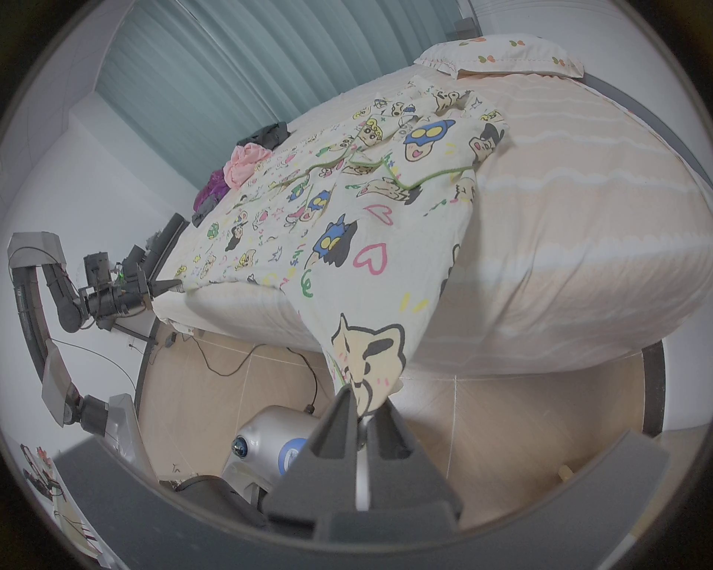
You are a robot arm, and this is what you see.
**between the spot at column 485, row 242 and the spot at column 357, row 320 which is further from camera
Answer in a sentence.**
The spot at column 485, row 242 is further away.

**between the spot at column 349, row 295 and the spot at column 273, row 145 which is further from camera
Answer in a sentence.**
The spot at column 273, row 145 is further away.

**between the spot at column 350, row 236 and the spot at column 362, row 295 which is further from camera
Answer in a sentence.**
The spot at column 350, row 236 is further away.

